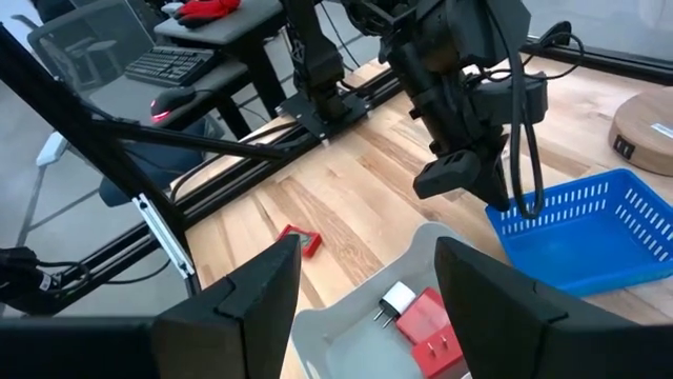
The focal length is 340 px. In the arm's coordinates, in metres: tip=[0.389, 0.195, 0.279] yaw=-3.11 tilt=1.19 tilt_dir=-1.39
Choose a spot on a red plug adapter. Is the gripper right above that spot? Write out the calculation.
Red plug adapter: pixel (424, 319)
Where the gripper would land: below the image
Error right in the image ≈ -0.011 m
Error up in the image ≈ 0.095 m
Image right, in the arm's axes = (cos(yaw), sin(yaw)) = (cos(-3.11), sin(-3.11)) = (-1.000, -0.032)
Image up, in the arm's axes = (-sin(yaw), cos(yaw)) = (0.032, -1.000)
Move = error right · image right + error up · image up = -0.011 · (-1.000, -0.032) + 0.095 · (0.032, -1.000) = (0.014, -0.095) m
New position = tip + move = (0.389, 0.195) + (0.014, -0.095) = (0.403, 0.100) m
Distance to move = √(0.014² + (-0.095)²) = 0.096 m
Lined up (within 0.02 m)? 0.096 ≥ 0.02, so no
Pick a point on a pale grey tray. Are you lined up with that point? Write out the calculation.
Pale grey tray: pixel (349, 348)
Where the gripper would land: below the image
Error right in the image ≈ -0.099 m
Error up in the image ≈ 0.084 m
Image right, in the arm's axes = (cos(yaw), sin(yaw)) = (cos(-3.11), sin(-3.11)) = (-1.000, -0.032)
Image up, in the arm's axes = (-sin(yaw), cos(yaw)) = (0.032, -1.000)
Move = error right · image right + error up · image up = -0.099 · (-1.000, -0.032) + 0.084 · (0.032, -1.000) = (0.102, -0.081) m
New position = tip + move = (0.389, 0.195) + (0.102, -0.081) = (0.491, 0.114) m
Distance to move = √(0.102² + (-0.081)²) = 0.130 m
Lined up (within 0.02 m)? 0.130 ≥ 0.02, so no
